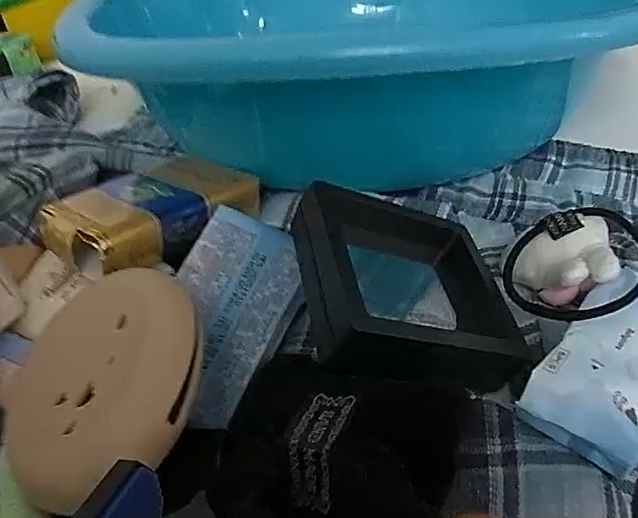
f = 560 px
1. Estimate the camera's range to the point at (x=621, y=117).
around 0.298 meters
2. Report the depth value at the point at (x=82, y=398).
around 0.147 meters
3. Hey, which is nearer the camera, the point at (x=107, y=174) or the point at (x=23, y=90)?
the point at (x=107, y=174)
